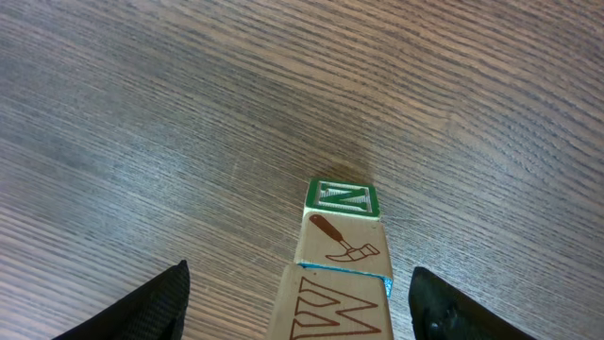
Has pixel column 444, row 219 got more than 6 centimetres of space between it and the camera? yes
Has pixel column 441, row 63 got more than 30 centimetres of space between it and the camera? no
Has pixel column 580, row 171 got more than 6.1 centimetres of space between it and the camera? yes
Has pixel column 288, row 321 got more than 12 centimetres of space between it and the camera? no
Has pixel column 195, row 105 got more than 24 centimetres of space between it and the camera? no
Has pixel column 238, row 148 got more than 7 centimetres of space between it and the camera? yes
